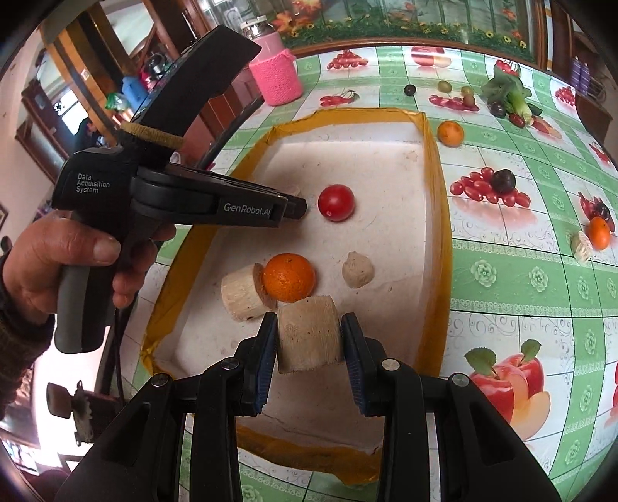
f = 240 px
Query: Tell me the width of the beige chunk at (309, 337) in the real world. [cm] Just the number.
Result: 2.7
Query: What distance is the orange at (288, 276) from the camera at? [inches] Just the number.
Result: 6.0
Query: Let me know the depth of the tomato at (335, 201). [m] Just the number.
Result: 0.181
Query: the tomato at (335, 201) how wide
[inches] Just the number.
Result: 1.2
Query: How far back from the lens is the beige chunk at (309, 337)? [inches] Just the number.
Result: 3.8
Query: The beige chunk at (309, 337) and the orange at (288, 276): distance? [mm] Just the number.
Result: 62
